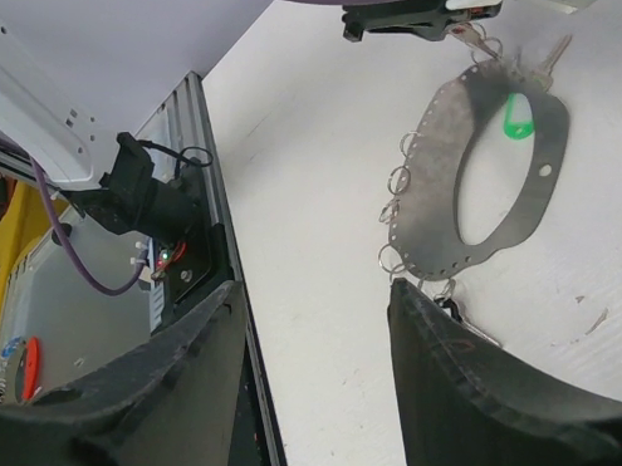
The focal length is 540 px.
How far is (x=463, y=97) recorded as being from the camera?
1.381 ft

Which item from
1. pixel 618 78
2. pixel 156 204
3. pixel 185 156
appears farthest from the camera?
pixel 185 156

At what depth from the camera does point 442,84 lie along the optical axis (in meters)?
0.443

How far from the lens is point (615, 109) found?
32.8 cm

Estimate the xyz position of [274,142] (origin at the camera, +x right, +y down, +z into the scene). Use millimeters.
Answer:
(-40, -98, 590)

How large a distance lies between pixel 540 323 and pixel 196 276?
36.6 cm

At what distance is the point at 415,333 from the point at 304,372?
0.330 meters

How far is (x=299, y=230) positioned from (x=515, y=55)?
9.11 inches

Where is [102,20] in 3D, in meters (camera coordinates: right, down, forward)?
(-0.293, -0.298, 0.759)

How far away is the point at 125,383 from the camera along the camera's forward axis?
79 millimetres

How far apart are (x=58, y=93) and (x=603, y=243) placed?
45.6 centimetres

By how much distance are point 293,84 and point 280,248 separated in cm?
21.1

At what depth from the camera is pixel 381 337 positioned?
38.4cm

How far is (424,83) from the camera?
1.509ft

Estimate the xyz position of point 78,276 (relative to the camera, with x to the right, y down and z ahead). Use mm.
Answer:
(-349, 66, 819)

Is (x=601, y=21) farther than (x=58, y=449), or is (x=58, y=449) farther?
(x=601, y=21)

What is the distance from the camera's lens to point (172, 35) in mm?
791

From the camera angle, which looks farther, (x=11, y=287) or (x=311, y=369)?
(x=11, y=287)

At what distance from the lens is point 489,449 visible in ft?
0.198

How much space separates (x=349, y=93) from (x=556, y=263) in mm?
282

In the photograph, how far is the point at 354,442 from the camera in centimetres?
36.4

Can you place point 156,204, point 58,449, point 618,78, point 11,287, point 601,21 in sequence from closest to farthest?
point 58,449 < point 618,78 < point 601,21 < point 156,204 < point 11,287

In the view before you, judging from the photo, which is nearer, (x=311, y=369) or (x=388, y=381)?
(x=388, y=381)
